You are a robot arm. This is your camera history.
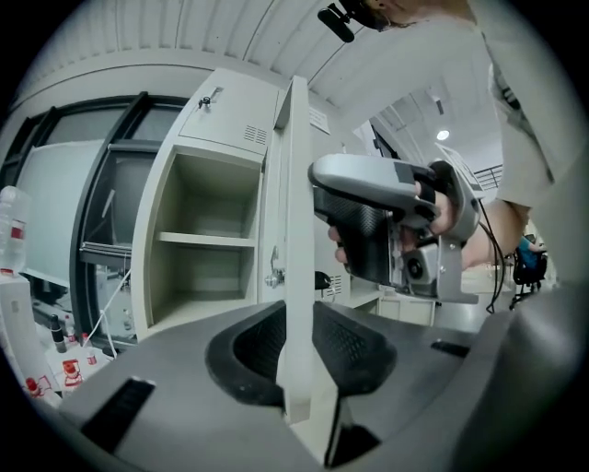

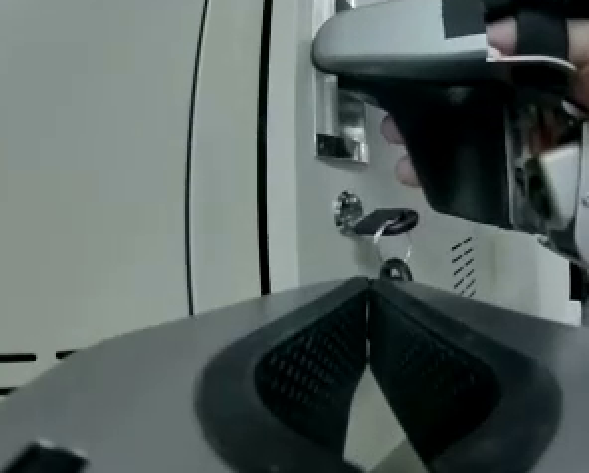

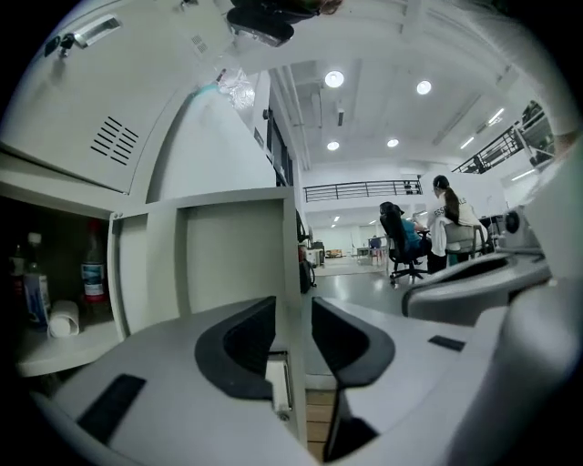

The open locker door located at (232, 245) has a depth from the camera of 5.3 inches.
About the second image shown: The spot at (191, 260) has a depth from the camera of 4.6 inches.
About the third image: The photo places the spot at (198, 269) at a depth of 5.3 inches.
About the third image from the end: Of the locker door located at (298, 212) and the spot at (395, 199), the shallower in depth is the spot at (395, 199).
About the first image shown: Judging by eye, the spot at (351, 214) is 5.2 inches from the camera.
